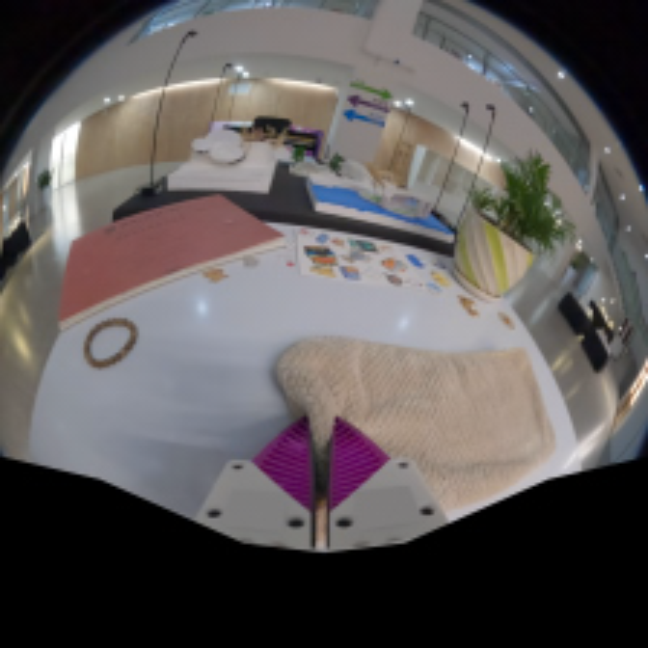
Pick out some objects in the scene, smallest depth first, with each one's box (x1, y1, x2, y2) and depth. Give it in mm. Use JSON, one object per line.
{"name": "red book", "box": [58, 194, 286, 330], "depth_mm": 273}
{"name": "small brown sticker", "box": [202, 269, 229, 284], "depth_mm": 306}
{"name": "striped plant pot", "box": [454, 211, 532, 301], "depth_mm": 387}
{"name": "sticker sheet", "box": [295, 229, 451, 295], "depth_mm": 408}
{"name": "blue board", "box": [310, 182, 454, 234], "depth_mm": 685}
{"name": "green potted plant", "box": [292, 145, 307, 165], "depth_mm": 957}
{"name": "green potted plant", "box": [330, 153, 344, 176], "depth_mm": 1272}

